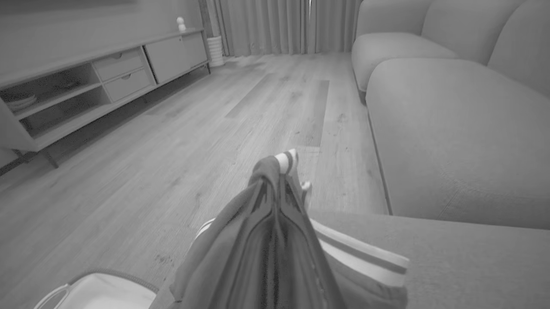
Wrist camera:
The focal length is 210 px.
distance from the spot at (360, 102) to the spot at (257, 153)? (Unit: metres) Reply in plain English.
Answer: Straight-line distance, the spot at (360, 102) to the spot at (257, 153): 1.00 meters.
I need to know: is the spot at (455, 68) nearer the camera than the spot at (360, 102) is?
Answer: Yes
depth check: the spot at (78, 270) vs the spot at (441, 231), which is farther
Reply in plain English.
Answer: Between the spot at (78, 270) and the spot at (441, 231), the object deeper in the scene is the spot at (78, 270).
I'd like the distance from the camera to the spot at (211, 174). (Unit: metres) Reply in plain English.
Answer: Seen from the camera, the spot at (211, 174) lies at a depth of 1.06 meters.
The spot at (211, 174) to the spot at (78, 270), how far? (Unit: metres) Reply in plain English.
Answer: Between the spot at (211, 174) and the spot at (78, 270), the distance is 0.61 meters.
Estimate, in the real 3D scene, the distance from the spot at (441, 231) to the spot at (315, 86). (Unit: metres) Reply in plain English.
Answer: As the crow flies, the spot at (441, 231) to the spot at (315, 86) is 1.87 meters.
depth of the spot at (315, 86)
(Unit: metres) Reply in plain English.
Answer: Looking through the camera, the spot at (315, 86) is about 1.98 meters away.
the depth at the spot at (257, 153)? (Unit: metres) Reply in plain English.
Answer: From the look of it, the spot at (257, 153) is 1.16 meters from the camera.
